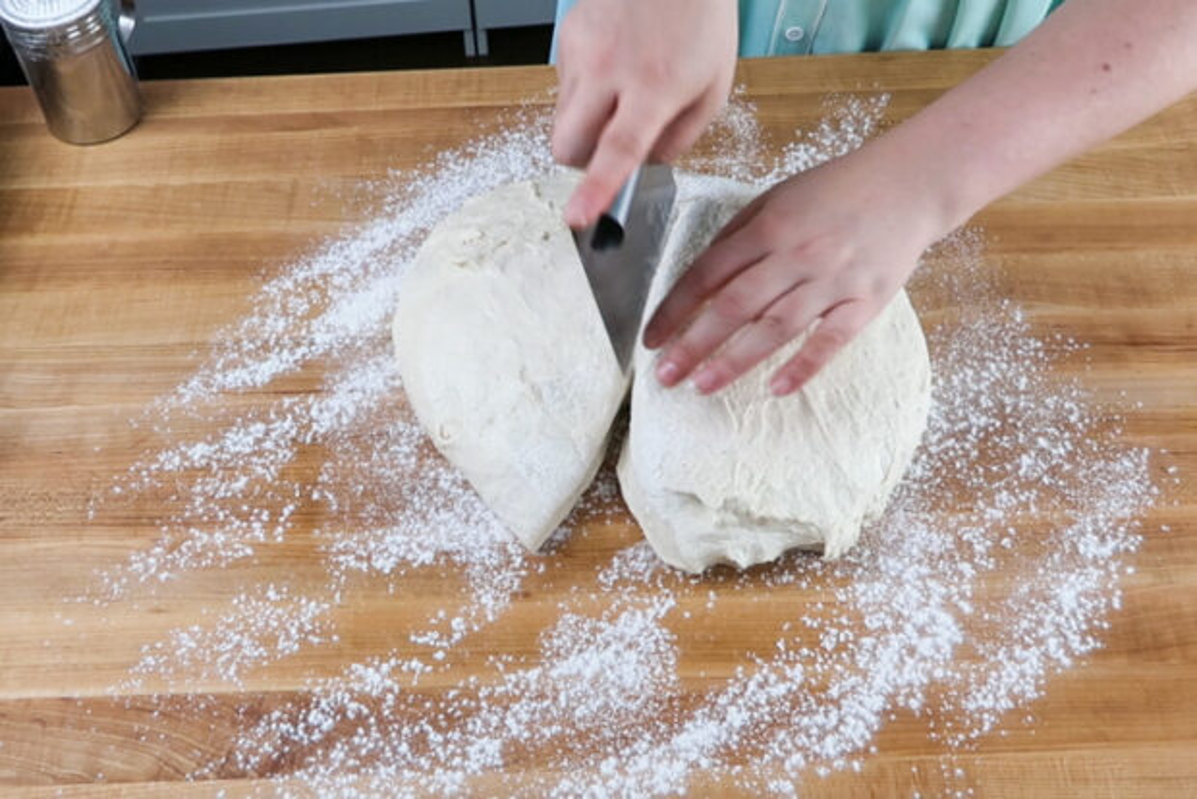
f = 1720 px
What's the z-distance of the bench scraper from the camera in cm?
95.6cm
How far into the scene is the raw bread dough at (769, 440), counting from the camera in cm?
94.6cm
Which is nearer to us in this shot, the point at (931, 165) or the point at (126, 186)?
the point at (931, 165)
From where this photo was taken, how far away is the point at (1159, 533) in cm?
99.3cm
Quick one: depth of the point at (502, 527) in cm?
98.9cm
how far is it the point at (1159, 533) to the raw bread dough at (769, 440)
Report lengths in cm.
24.1cm
